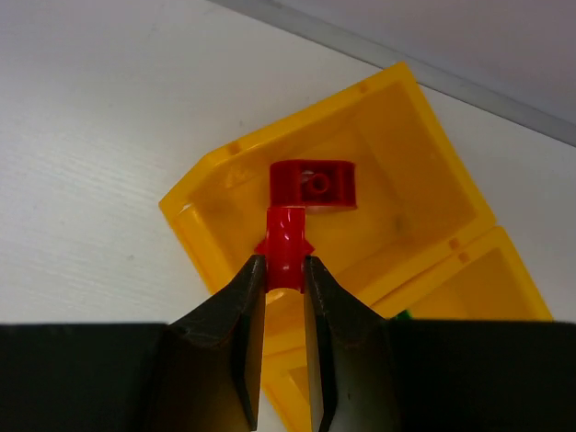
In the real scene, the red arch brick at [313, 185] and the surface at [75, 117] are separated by 7.2 inches, point to point.
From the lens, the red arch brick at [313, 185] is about 9.8 inches away.
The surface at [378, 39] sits 12.7 inches from the camera.
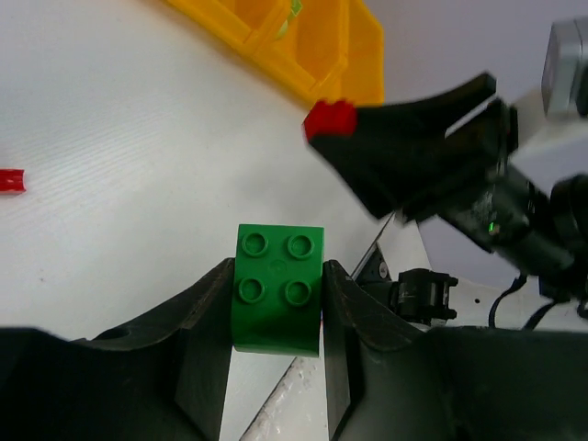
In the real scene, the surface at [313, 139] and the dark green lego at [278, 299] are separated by 6.0 inches, point to point.
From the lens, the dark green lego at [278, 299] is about 5.0 inches away.
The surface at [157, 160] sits 13.7 inches from the camera.
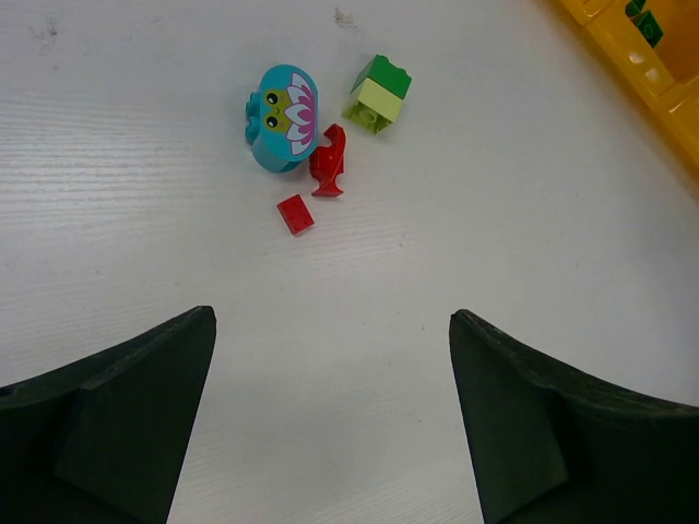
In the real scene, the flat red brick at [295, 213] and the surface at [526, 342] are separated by 9.3 inches, point to point.
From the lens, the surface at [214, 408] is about 10.8 inches away.
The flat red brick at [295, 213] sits 11.6 inches from the camera.
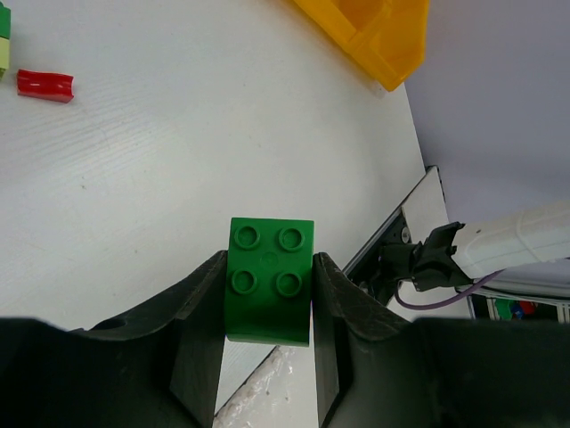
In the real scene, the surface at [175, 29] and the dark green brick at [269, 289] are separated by 11.9 inches, point to point.
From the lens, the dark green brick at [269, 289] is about 5.0 inches away.
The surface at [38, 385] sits 1.5 inches from the camera.
